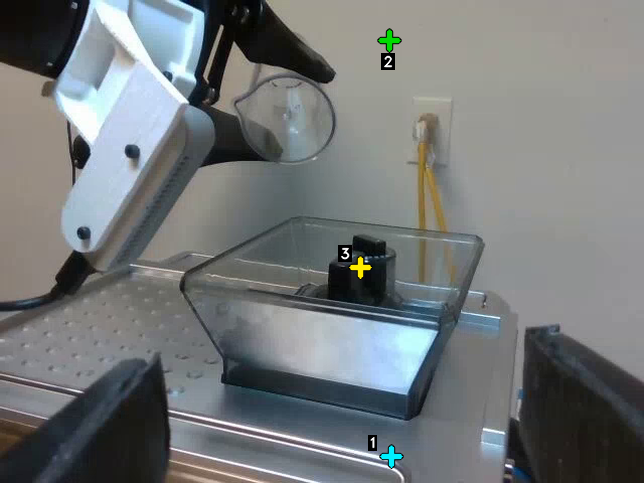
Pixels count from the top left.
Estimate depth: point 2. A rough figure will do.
Looks like 1.12 metres.
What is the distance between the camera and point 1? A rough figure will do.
0.25 metres, roughly.
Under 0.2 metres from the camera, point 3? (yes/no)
No.
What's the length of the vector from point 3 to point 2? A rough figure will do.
That's roughly 0.88 metres.
